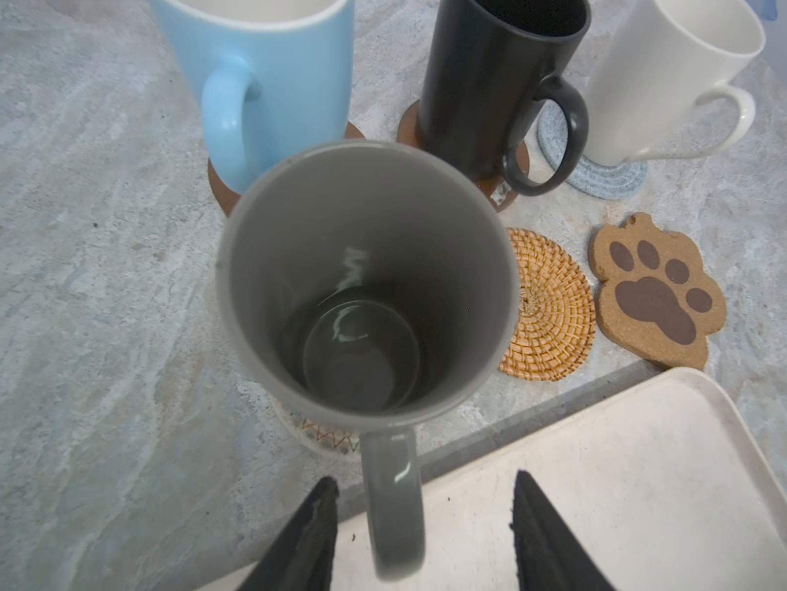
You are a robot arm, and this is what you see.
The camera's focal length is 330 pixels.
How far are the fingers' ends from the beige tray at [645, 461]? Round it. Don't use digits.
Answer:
Nineteen centimetres.
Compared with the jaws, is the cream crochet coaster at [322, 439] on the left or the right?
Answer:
Left.
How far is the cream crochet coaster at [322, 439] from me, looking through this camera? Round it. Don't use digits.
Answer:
Seventeen centimetres.
